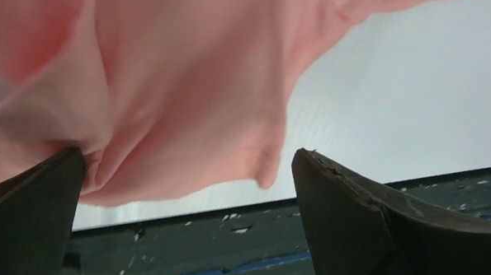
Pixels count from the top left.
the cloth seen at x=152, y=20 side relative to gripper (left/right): left
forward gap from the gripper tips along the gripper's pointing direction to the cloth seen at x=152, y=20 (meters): 0.030
